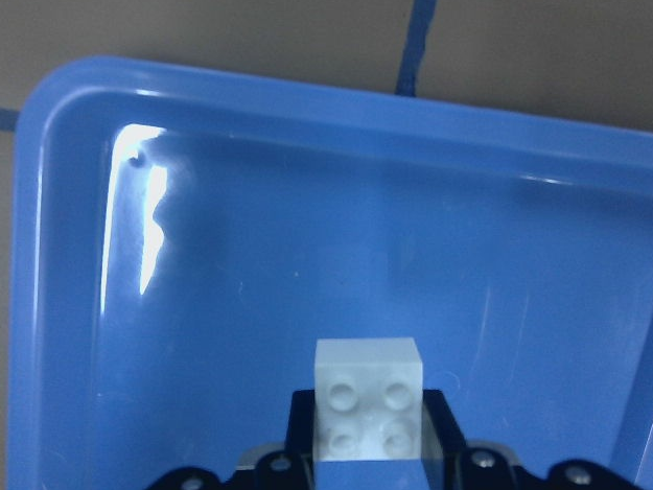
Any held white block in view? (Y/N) Y
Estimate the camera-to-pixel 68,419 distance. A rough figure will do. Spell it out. Twenty-three centimetres
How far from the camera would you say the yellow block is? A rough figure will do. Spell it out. Yellow block not found
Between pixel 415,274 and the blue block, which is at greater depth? No blue block visible
